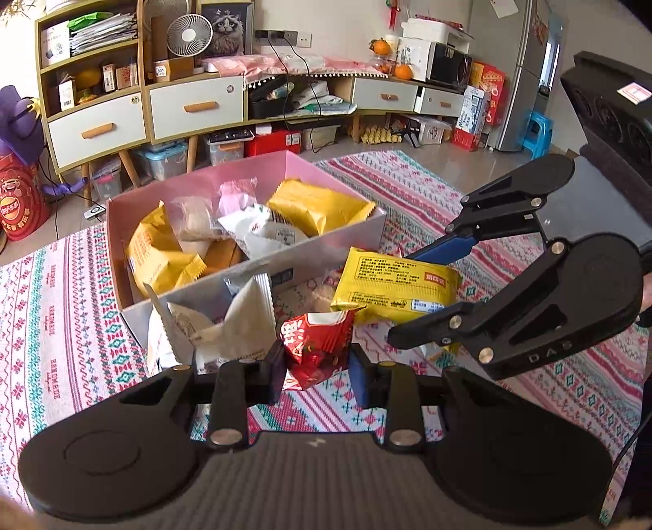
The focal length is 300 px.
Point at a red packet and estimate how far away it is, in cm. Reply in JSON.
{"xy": [316, 339], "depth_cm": 13.7}
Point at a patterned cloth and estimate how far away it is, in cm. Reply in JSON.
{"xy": [69, 352], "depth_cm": 19.1}
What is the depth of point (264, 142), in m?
1.20
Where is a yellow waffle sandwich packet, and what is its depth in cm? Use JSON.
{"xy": [399, 289], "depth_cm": 16.8}
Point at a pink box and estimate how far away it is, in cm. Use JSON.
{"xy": [306, 260], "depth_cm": 25.6}
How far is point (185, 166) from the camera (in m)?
1.12
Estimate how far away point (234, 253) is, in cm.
27.5
